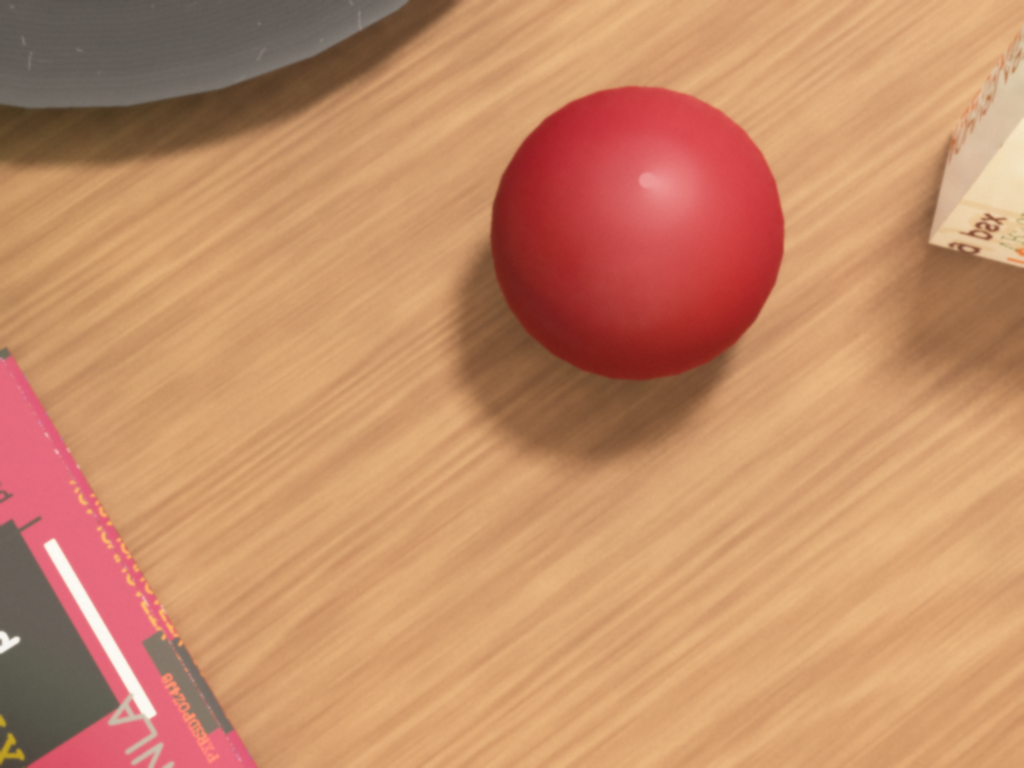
<question>what's the real distance the spot at (708, 553) to the ball located at (637, 233)</question>
<answer>7.6 cm</answer>
<question>What's the distance between the spot at (94, 7) and the spot at (722, 650)?</question>
<answer>18.9 cm</answer>
<question>Depth estimate for the ball located at (637, 233), please.</question>
<answer>27.3 cm</answer>
<question>distance from camera to the spot at (708, 553)?</question>
<answer>31.5 cm</answer>
<question>Please tell me whether the spot at (176, 169) or the spot at (772, 279) is farther from the camera.</question>
<answer>the spot at (176, 169)</answer>
<question>Could you estimate how far the spot at (94, 7) is from the camera?</question>
<answer>33.3 cm</answer>
<question>Along the viewing direction, how far away is the spot at (722, 650)?</question>
<answer>31.0 cm</answer>
<question>Report the point-to-point distance between the spot at (772, 279) and the spot at (176, 169).</question>
<answer>13.2 cm</answer>
